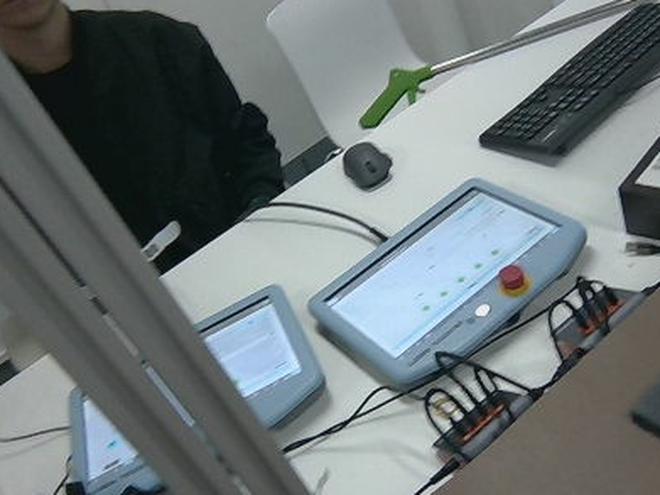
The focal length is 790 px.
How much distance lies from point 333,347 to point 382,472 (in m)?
0.192

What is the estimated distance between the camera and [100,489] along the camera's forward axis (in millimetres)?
797

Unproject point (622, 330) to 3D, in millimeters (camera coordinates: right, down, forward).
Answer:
(214, 61, 560)

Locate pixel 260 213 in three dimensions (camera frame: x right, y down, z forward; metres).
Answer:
(-0.087, -0.043, 1.008)

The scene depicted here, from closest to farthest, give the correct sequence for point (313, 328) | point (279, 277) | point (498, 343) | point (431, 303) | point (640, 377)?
point (640, 377)
point (498, 343)
point (431, 303)
point (313, 328)
point (279, 277)

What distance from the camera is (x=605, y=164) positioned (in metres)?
0.883

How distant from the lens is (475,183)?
0.890 metres

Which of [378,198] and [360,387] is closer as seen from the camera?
[360,387]

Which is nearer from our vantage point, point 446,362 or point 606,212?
point 446,362

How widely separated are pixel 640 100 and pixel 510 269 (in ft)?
1.053

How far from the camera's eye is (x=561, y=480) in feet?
1.647

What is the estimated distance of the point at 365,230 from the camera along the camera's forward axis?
0.942 meters

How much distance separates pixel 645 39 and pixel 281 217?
1.665 ft

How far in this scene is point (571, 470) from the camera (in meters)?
0.503

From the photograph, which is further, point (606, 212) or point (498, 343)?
point (606, 212)

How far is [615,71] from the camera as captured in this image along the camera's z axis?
93.9 centimetres

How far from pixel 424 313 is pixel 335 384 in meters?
0.115

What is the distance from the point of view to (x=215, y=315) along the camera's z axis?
2.967ft

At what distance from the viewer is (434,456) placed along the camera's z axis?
0.648 meters

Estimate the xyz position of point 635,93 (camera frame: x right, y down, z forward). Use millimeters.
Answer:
(372, -188, 930)

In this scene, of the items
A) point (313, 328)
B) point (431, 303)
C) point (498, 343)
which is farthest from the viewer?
point (313, 328)

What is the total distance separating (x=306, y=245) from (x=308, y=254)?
0.013 metres

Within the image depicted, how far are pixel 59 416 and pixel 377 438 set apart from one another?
0.403 m
